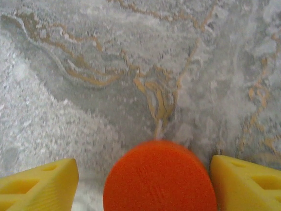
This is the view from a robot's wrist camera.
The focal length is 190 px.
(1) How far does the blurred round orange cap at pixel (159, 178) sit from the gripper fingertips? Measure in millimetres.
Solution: 12 millimetres
